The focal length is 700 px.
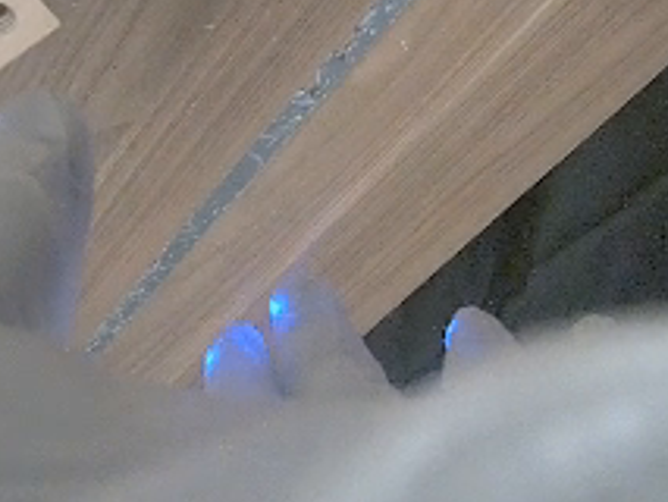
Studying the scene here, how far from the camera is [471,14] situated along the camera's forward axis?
0.402m

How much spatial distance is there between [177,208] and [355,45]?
0.130m

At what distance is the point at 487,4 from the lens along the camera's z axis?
403mm

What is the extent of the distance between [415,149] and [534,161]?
0.135 m

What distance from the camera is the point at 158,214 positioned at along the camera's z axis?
40.1cm

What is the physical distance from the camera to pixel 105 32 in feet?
0.993

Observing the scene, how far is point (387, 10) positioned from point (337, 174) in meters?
0.109

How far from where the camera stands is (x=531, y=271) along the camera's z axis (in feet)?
1.882

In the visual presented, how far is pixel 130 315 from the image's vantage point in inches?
18.03

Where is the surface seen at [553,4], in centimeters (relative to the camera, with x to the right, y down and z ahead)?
(13.0, -13.2, 42.9)

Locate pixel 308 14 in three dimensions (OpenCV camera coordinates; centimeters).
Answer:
(-1.2, -10.3, 34.8)

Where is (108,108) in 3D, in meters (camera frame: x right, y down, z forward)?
(-0.105, -0.060, 0.332)

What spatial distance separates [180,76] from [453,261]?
0.339m

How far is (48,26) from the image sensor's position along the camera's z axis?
0.837ft

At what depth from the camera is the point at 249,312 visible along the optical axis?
0.527 meters

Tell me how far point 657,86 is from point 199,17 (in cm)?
38.3

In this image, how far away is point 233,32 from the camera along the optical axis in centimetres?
33.4
